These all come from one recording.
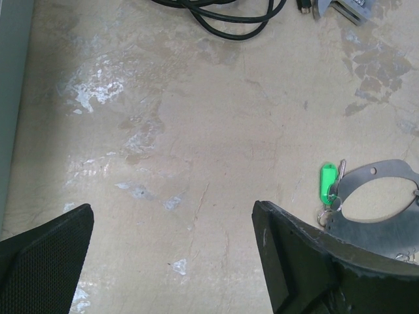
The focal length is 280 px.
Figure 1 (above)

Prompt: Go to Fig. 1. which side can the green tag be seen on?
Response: right

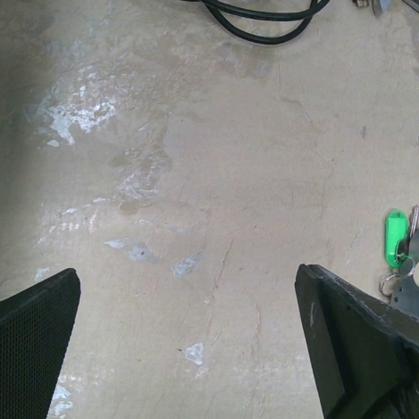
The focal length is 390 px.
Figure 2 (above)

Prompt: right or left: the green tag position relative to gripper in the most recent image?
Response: right

